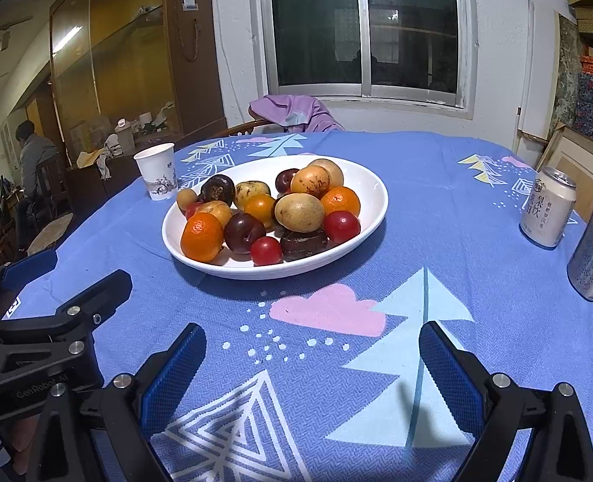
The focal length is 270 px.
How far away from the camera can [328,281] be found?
230mm

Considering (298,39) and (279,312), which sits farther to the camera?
(298,39)

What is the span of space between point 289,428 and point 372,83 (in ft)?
5.060

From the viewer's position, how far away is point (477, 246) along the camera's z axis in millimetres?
244

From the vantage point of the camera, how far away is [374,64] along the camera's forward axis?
3.853 feet

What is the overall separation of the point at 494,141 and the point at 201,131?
1565 mm

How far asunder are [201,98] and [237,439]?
144.2cm

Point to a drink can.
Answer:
[548, 208]

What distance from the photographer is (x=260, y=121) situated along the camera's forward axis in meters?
1.152

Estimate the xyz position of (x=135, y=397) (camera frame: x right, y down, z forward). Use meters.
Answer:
(-0.050, 0.046, 0.060)

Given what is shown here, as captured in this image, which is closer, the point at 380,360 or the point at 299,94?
the point at 380,360

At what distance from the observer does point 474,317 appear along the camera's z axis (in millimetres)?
177

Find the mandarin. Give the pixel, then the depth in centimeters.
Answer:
(202, 238), 22.1 centimeters

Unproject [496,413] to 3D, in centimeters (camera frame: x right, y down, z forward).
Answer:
(5.3, 4.6, 4.5)

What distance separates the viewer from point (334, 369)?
0.165m

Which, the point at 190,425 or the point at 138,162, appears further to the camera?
the point at 138,162

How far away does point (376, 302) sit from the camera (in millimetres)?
206

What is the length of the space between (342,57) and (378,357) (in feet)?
5.032

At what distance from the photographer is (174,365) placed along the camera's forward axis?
0.079 m
